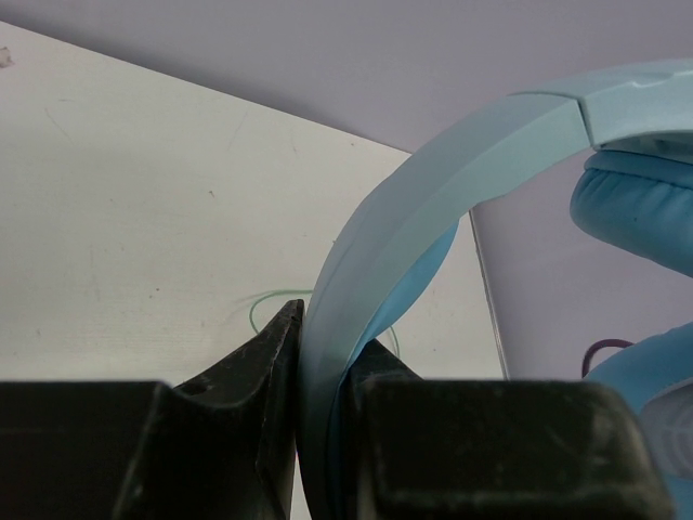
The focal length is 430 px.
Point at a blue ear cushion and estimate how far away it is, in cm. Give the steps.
Position in the image: (631, 200)
Edge pixels: (629, 251), (650, 156)
Size in pixels = sqrt((650 - 629)**2 + (251 - 156)**2) = 97 px
Real size ~ 2.4 cm
Depth = focal length * real size / size in pixels = 430 * 2.4 / 97 = 10.6 cm
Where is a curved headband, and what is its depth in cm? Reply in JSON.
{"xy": [525, 132], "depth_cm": 7.7}
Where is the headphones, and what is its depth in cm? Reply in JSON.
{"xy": [629, 113], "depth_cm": 7.7}
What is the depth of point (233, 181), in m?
0.602
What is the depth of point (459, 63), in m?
0.652
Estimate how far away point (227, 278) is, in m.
0.557
